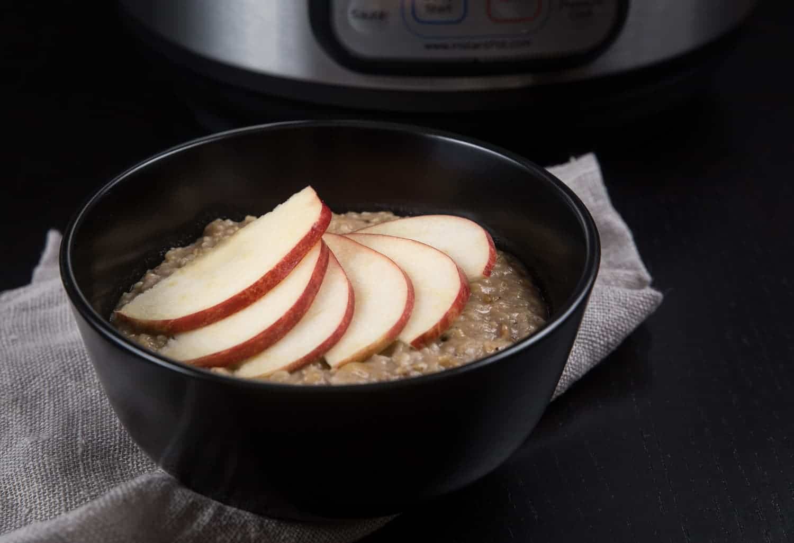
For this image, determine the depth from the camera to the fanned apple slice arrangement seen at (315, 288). 42.7 cm.
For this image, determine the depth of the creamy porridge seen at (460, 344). 41.9 cm.
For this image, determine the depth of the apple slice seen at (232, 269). 44.3 cm.
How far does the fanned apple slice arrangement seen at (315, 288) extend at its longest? 11.3 cm.
